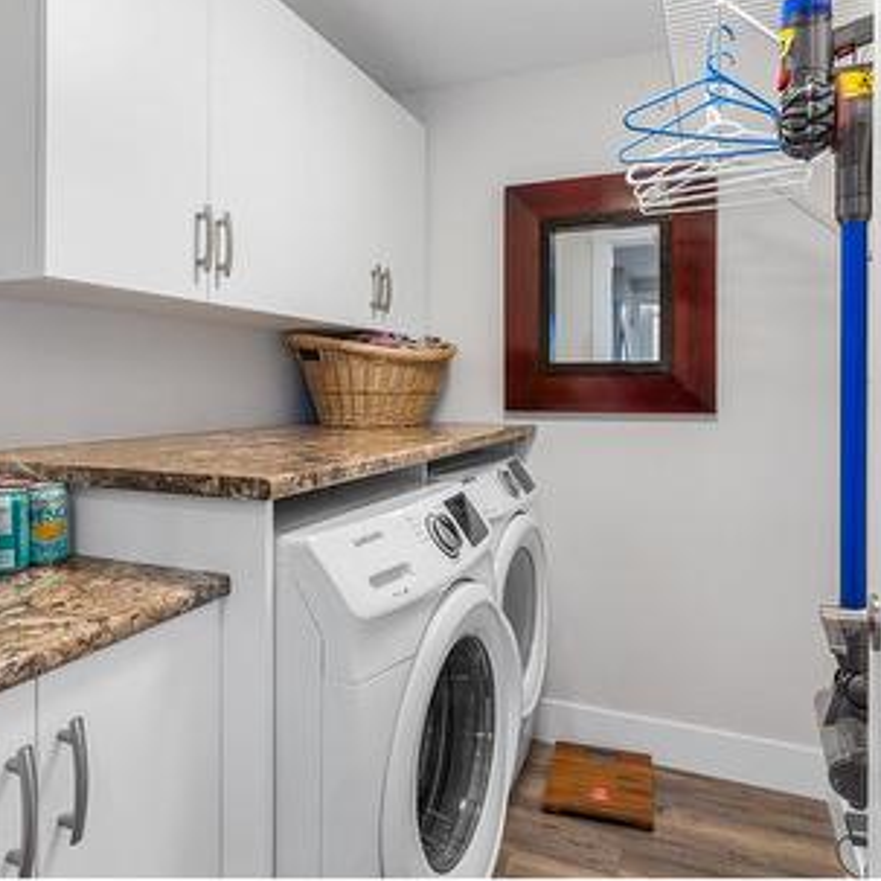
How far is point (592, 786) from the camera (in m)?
2.002
